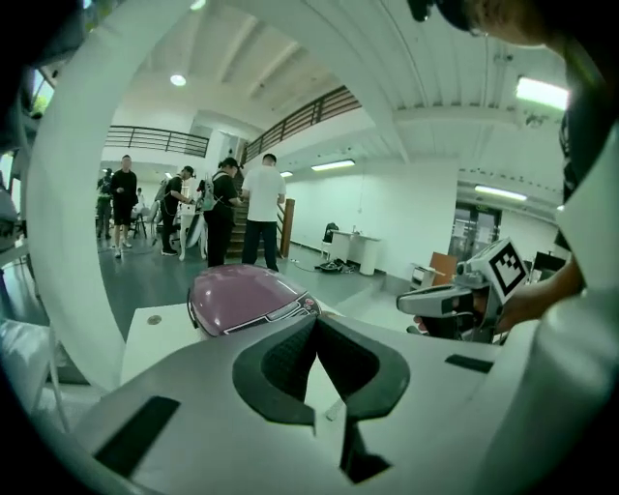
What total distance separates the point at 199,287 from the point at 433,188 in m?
3.360

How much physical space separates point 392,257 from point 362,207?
1.303 metres

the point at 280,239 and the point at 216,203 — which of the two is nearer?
the point at 216,203

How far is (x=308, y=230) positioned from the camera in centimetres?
435.5

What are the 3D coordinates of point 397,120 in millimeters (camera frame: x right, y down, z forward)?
(1126, -1674, 1415)

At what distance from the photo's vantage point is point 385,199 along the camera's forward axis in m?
2.833

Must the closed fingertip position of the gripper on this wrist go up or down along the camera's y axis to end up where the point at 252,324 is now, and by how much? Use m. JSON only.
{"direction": "down", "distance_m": 0.075}

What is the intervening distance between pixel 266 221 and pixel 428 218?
2.793 meters

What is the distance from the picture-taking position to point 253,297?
0.887 ft

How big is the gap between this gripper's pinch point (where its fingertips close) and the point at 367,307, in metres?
2.272

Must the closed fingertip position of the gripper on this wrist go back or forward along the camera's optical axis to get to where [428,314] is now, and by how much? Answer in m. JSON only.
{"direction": "forward", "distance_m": 0.046}

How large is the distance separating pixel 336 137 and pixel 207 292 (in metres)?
2.805

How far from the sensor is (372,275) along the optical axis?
2823 millimetres

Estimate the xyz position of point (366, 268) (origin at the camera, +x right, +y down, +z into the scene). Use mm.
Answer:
(1037, 450, 2759)

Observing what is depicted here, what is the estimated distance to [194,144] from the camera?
12.967ft

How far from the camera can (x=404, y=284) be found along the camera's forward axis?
2537 mm

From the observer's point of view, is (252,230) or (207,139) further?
(207,139)

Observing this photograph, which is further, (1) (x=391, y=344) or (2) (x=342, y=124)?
(2) (x=342, y=124)

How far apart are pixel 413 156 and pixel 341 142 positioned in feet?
4.969

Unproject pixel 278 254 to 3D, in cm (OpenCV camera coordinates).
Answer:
(-78.5, 20.6, 317.0)

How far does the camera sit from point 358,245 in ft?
10.490

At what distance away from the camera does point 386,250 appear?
2.861 metres

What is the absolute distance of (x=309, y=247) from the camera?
170.15 inches

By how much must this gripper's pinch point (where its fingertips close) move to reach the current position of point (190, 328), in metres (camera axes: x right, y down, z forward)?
(-0.435, 0.234, 0.263)

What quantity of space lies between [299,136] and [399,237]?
3.003m

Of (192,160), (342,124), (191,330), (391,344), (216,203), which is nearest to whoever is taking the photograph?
(391,344)

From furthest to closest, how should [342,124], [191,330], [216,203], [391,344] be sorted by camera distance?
[342,124] > [216,203] > [191,330] > [391,344]
